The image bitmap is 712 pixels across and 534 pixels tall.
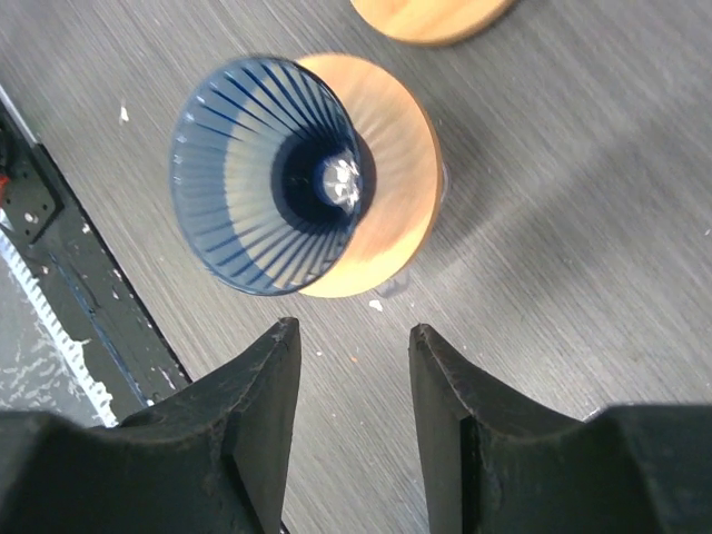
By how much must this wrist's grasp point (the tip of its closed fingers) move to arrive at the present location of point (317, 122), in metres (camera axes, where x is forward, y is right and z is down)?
(0.078, -0.017, -0.087)

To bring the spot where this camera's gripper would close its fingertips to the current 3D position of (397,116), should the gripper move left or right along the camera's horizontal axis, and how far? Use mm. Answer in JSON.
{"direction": "right", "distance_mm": 20}

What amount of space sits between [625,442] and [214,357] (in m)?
0.41

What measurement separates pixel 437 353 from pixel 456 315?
0.708 feet

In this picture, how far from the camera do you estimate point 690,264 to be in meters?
0.26

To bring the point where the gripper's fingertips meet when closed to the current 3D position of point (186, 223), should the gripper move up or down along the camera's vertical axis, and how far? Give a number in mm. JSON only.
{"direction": "up", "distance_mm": 40}

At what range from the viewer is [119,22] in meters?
0.41

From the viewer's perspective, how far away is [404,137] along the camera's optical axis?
8.76 inches

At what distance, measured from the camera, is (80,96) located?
44.0 centimetres

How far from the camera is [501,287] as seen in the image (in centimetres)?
30.6

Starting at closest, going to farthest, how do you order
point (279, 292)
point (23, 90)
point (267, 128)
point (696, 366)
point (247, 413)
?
point (247, 413), point (279, 292), point (267, 128), point (696, 366), point (23, 90)

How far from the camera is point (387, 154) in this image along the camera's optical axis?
0.23m

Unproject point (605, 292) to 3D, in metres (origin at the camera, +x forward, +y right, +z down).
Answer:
(0.281, 0.148, 0.015)

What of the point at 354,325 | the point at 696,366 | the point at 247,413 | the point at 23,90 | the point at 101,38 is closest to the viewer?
the point at 247,413

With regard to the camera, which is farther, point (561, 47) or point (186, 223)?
point (561, 47)

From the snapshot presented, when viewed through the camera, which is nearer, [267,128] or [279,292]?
[279,292]

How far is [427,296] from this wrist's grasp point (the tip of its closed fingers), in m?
0.18

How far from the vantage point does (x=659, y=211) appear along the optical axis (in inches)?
10.40

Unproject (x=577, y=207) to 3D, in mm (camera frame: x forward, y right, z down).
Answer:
(281, 131, -35)

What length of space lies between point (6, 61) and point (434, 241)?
466 mm

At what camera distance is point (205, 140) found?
8.57 inches

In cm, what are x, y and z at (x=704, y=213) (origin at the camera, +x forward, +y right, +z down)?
(25.5, 18.9, -2.9)

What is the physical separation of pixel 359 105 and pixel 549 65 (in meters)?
0.13

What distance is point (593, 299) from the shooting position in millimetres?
284

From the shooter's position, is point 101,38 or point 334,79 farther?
point 101,38

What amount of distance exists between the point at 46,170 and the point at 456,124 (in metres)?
0.40

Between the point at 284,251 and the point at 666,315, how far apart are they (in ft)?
0.71
